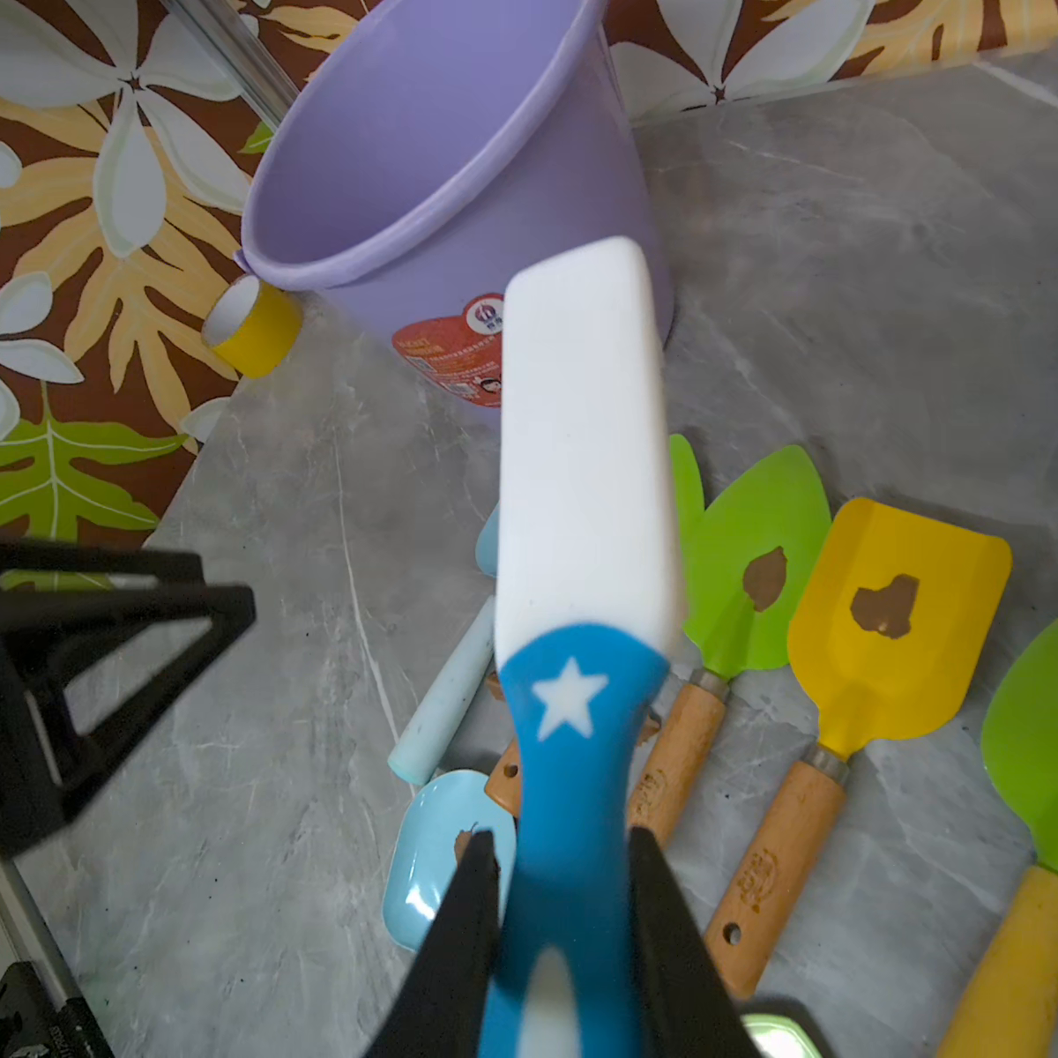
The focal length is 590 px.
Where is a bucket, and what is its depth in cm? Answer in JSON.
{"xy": [477, 85], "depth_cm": 35.3}
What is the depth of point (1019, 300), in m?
0.28
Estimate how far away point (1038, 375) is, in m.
0.27
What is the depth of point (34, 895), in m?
0.47
